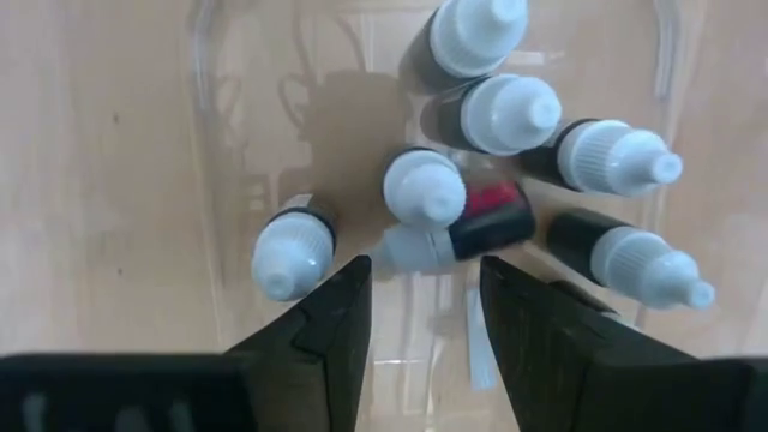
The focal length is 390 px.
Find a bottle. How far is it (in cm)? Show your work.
Position in the image: (619, 256)
Opposite edges: (550, 224), (713, 297)
Size in pixels = √((713 − 550)² + (297 − 224)²) = 179 px
Real size ≈ 4.5 cm
Distance = focal length × real size / size in pixels = 390 × 4.5 / 179 = 9.8 cm
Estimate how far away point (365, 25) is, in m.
0.106
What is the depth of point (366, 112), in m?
0.112
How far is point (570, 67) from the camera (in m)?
0.113
